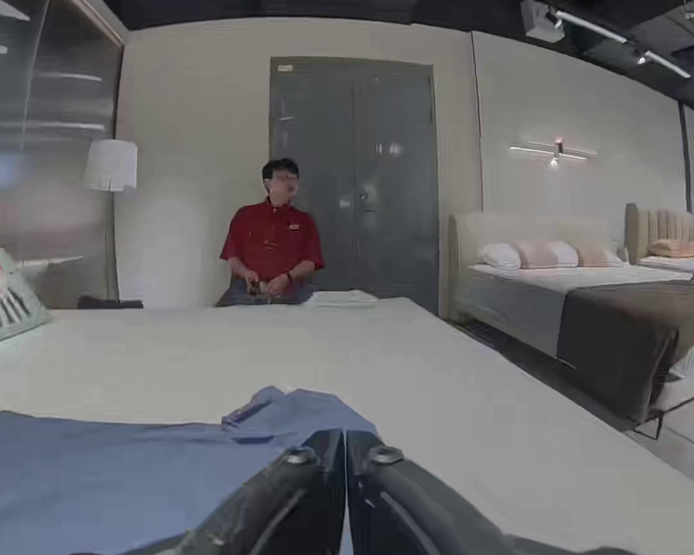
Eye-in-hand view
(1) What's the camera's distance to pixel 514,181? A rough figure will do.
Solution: About 315cm from the camera.
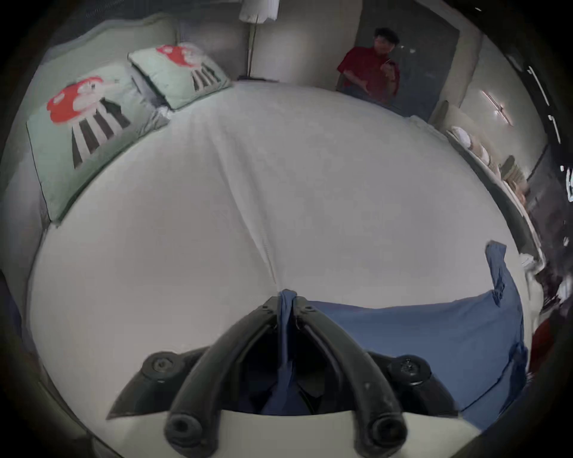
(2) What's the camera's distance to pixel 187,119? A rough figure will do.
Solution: About 36cm from the camera.
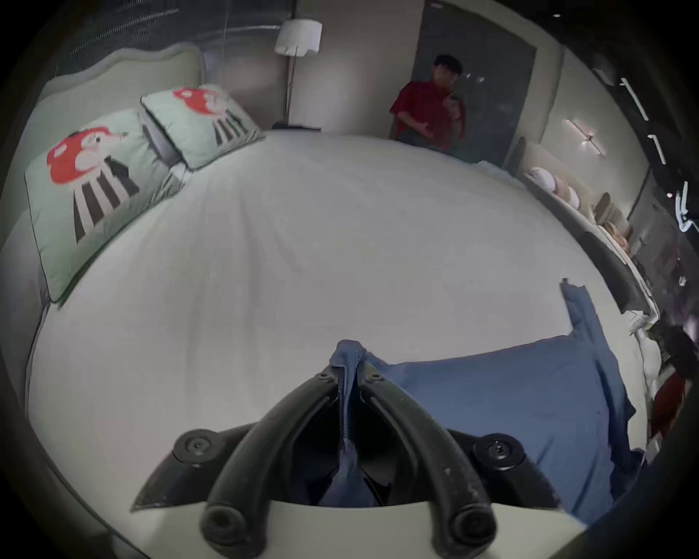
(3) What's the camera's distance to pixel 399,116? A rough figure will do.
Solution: About 110cm from the camera.
